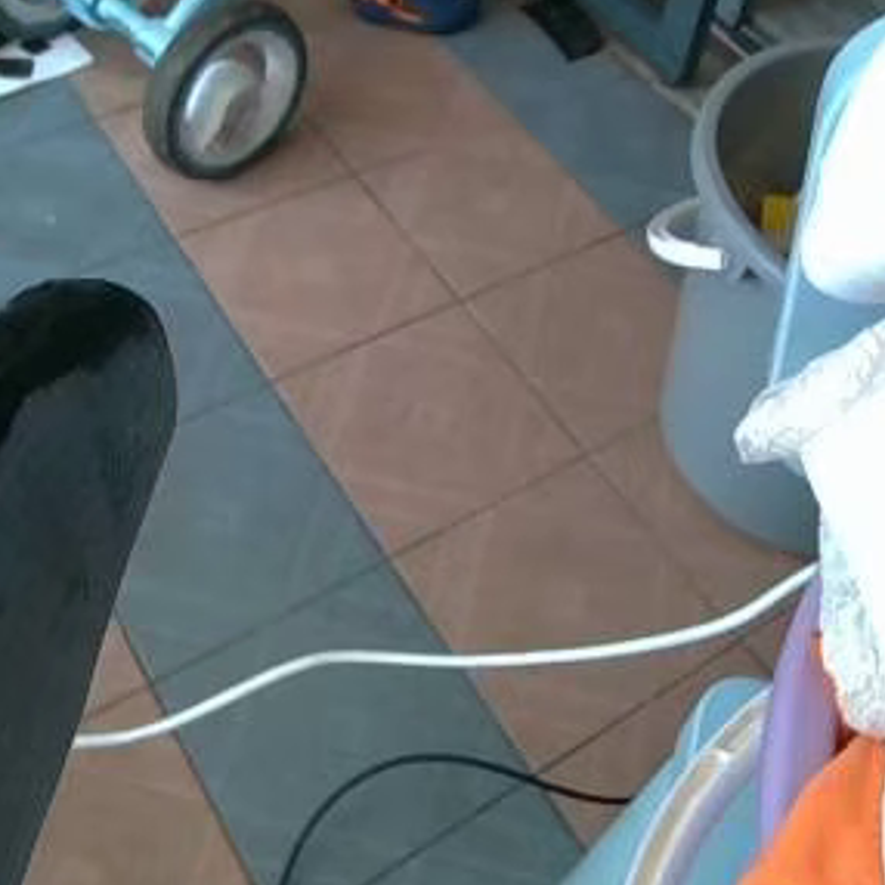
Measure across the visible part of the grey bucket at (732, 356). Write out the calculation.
Physical size ≈ 34.7 cm
Opposite edges: (726, 518), (744, 64)
Apparent size = √((744 - 726)² + (518 - 64)²) = 454 px
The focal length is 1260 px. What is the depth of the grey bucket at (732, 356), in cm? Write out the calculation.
Distance = focal length × physical size / apparent size = 1260 × 34.7 / 454 = 96.3 cm
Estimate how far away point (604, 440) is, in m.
1.017
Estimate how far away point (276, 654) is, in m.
0.883
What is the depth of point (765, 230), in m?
0.971
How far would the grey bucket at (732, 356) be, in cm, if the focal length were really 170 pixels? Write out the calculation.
Distance = focal length × physical size / apparent size = 170 × 34.7 / 454 = 13.0 cm
